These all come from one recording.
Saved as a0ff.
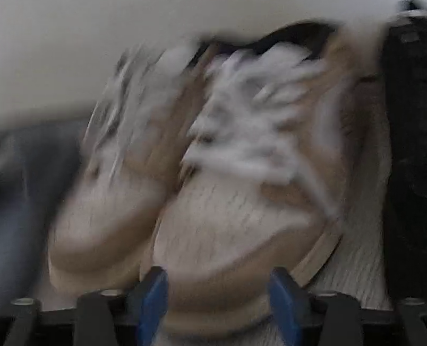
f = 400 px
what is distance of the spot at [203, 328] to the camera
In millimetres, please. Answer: 182
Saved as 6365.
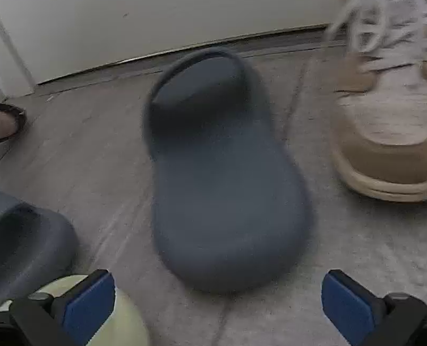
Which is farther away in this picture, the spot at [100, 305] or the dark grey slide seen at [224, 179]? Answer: dark grey slide seen at [224, 179]
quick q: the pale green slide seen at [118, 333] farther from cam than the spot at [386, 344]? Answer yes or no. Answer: Yes.
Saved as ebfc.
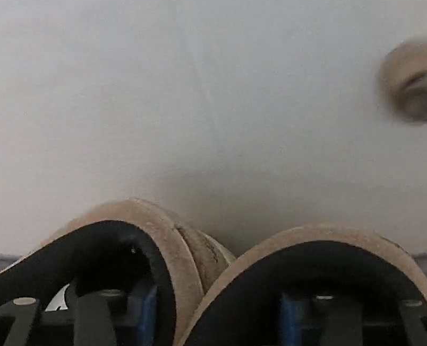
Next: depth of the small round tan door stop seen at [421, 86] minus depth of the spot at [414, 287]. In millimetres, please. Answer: 84
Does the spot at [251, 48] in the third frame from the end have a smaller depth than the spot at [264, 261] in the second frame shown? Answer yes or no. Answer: No.
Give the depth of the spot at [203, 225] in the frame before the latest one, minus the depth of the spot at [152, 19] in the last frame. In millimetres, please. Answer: 54
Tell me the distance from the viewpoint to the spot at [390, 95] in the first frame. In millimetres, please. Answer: 195
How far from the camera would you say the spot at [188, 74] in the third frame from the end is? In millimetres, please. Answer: 261
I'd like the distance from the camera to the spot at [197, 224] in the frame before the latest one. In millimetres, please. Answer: 230
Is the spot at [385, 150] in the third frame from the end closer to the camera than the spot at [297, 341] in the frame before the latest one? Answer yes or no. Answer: No.
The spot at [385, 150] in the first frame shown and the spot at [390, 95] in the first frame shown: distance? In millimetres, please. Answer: 79
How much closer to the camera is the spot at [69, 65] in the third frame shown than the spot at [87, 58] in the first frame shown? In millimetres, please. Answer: 233
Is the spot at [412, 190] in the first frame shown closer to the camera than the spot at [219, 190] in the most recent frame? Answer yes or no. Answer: Yes.
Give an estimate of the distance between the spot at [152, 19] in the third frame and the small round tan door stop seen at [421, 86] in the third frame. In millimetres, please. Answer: 133
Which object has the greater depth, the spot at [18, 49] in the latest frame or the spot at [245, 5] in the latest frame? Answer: spot at [18, 49] in the latest frame
